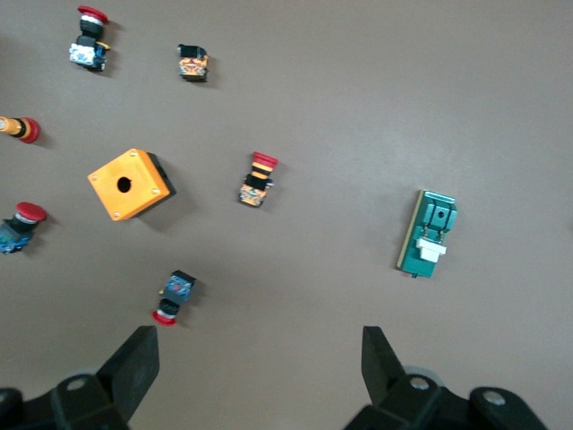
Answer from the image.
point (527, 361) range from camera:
522 millimeters.
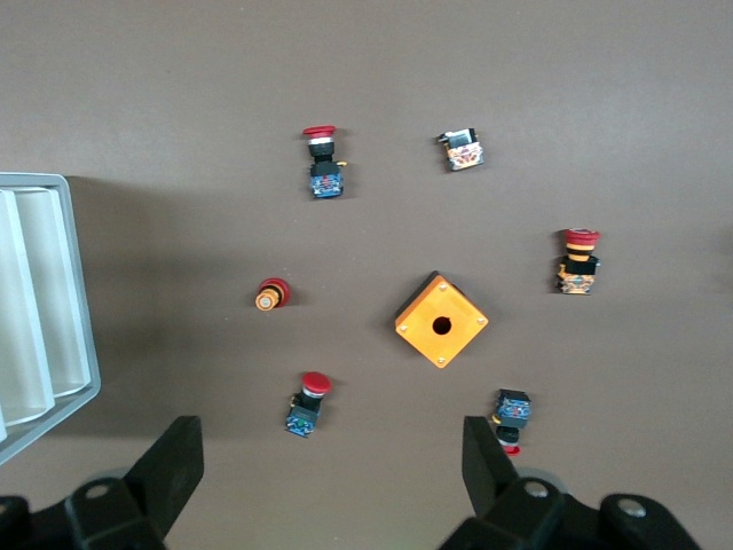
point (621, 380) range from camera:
570 millimeters.
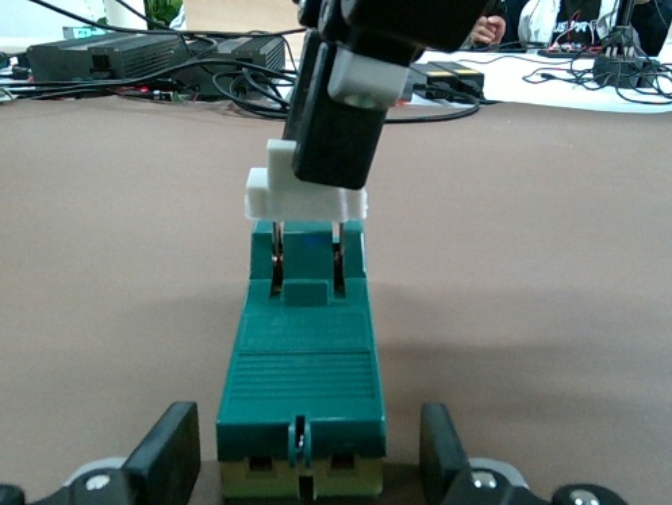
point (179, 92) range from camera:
628 millimeters.
